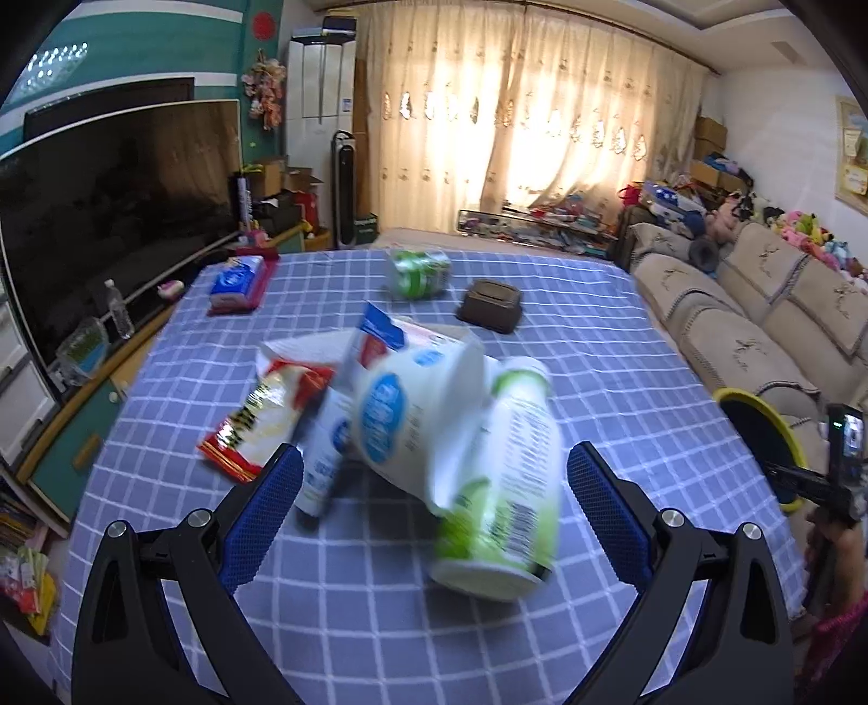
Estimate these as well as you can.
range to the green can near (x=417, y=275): 0.36 m
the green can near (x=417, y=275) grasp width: 0.07 m
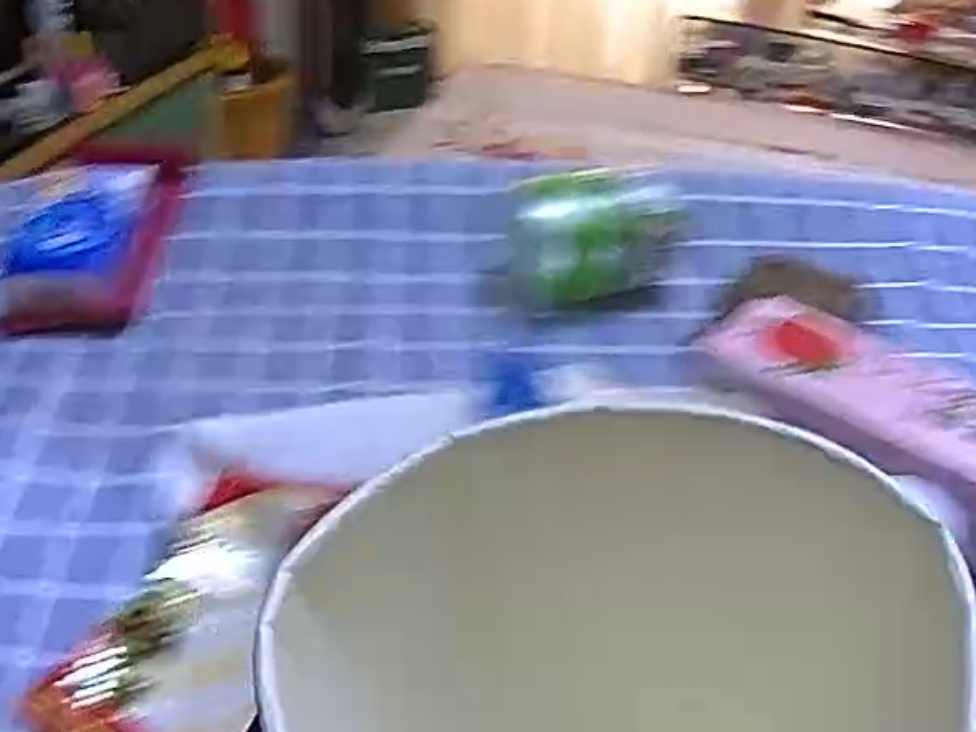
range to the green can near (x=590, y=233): 0.41 m
